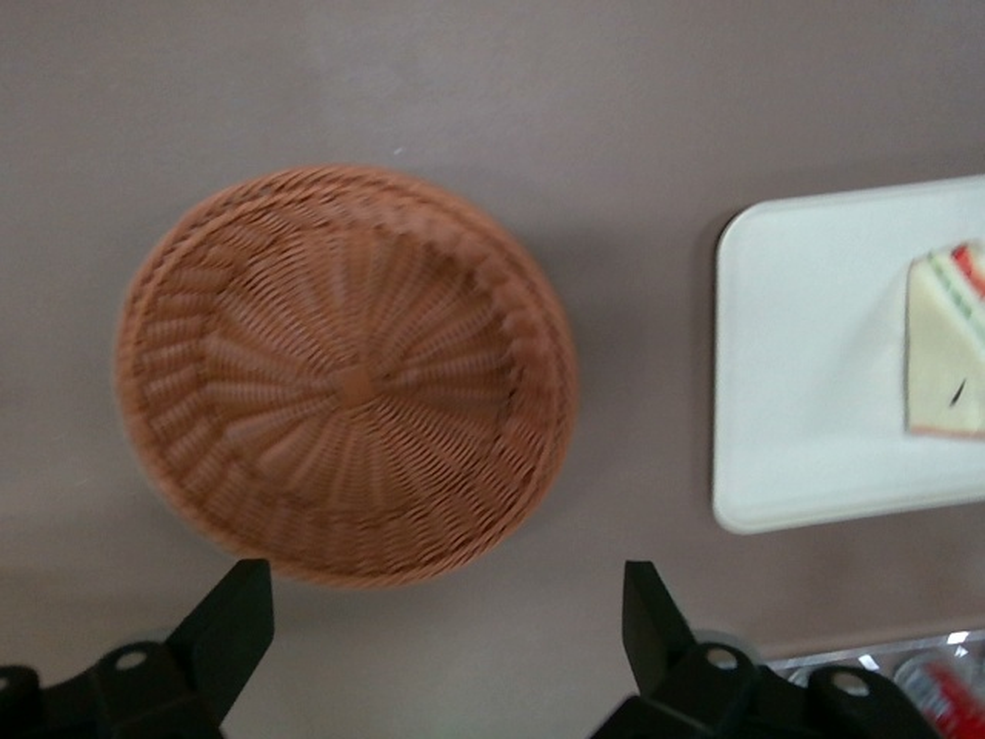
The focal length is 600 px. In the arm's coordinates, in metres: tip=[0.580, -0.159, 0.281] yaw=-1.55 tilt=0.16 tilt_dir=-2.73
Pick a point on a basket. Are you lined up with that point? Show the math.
Basket: pixel (347, 377)
Spot straight below the gripper: (452, 333)
Gap right in the image ≈ -0.077 m
Gap up in the image ≈ -0.030 m
Image right, in the arm's axes = (cos(yaw), sin(yaw)) = (cos(-1.55), sin(-1.55)) = (0.021, -1.000)
Image up, in the arm's axes = (-sin(yaw), cos(yaw)) = (1.000, 0.021)
Move = gap right × image right + gap up × image up = -0.077 × (0.021, -1.000) + (-0.030) × (1.000, 0.021) = (-0.032, 0.076) m
New position = tip + move = (0.580, -0.159) + (-0.032, 0.076) = (0.548, -0.083) m
Length of the move = √((-0.032)² + 0.076²) = 0.082 m
Lined up (within 0.02 m)? 0.082 ≥ 0.02, so no
